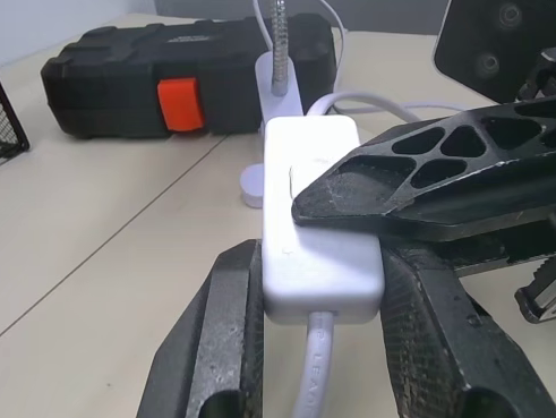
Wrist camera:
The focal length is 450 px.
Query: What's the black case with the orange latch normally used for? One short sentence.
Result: It's normally used for storing and carrying tools or equipment.
Query: Along the viewing direction, how far away is the spot near 307,261 in cm?
Result: 8.7
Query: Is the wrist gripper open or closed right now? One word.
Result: Closed
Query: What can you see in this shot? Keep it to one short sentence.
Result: Black gripper jaws, another black robotic claw, a white plastic block with a cable, a black case with an orange latch, and a flexible metal stem on a white base, all on a light tabletop.
Query: At what distance from the camera does the spot at 35,412 appear in cm?
Result: 18.8
Query: How far into the scene is the spot at 554,56, counting from the camera in cm?
Result: 11.8
Query: Of the spot at 452,332 and the spot at 317,275, which one is farther from the camera?
Result: spot at 317,275
